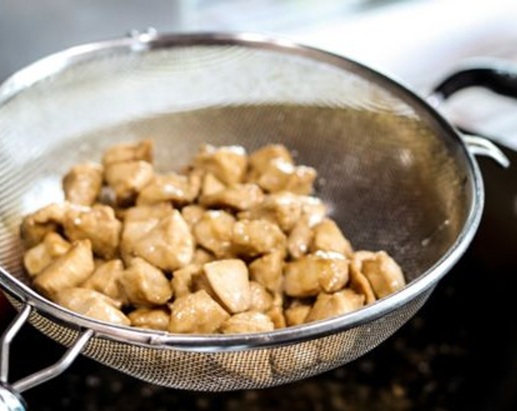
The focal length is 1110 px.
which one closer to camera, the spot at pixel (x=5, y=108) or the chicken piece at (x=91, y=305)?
the chicken piece at (x=91, y=305)
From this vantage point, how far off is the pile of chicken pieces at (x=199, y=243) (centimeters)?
about 48.6 cm
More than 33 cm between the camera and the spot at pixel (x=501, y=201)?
yes
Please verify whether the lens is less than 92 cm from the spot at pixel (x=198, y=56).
yes
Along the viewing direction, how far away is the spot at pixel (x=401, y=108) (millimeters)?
about 541 mm
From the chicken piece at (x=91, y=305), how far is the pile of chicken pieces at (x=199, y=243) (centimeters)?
about 6.9 cm
